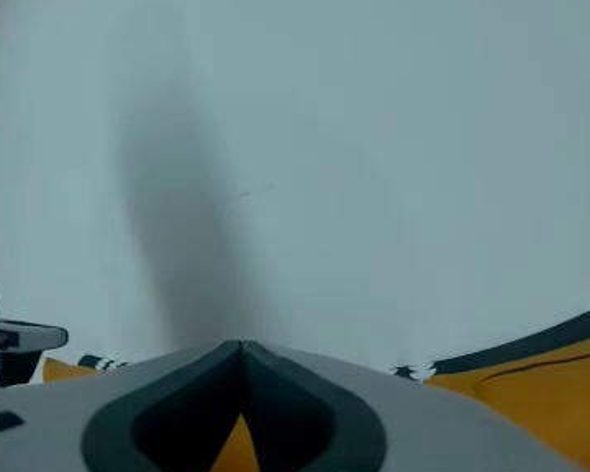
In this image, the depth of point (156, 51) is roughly 33 cm.
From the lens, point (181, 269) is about 45 cm away.
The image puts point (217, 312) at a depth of 47 cm.
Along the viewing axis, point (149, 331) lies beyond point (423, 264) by 15 cm.
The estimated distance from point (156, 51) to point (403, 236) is 53 cm.
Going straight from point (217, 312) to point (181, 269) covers 11 cm.
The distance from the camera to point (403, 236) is 37 cm.
